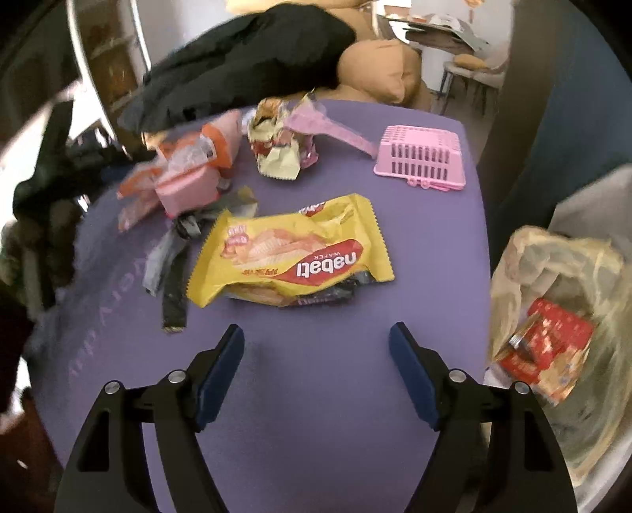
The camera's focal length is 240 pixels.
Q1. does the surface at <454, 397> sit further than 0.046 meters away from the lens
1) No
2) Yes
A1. 2

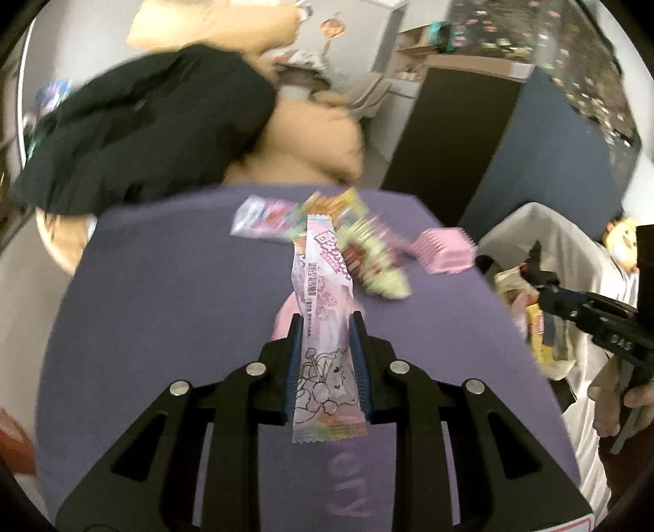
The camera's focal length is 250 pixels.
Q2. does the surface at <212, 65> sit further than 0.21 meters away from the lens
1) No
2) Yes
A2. 2

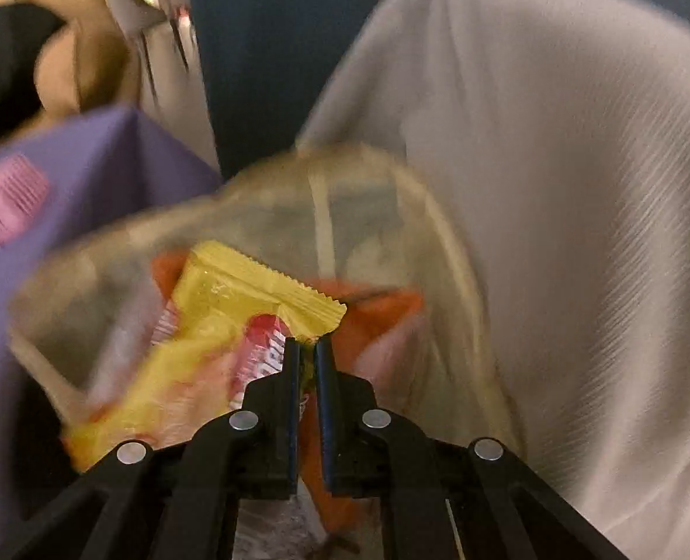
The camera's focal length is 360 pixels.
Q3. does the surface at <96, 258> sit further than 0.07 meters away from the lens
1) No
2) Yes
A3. 2

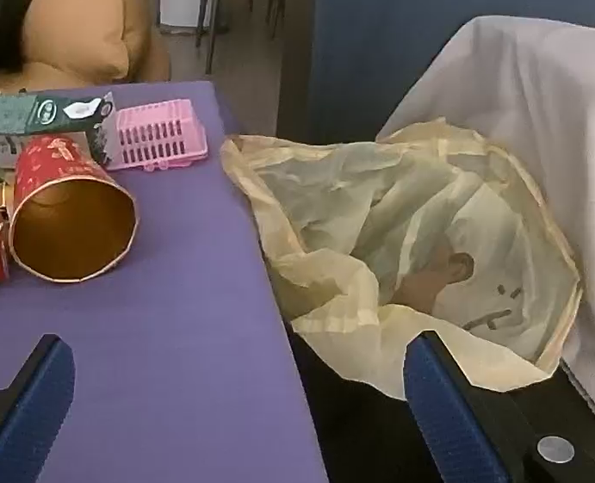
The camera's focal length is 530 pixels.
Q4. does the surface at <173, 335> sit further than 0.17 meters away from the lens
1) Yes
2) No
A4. 1

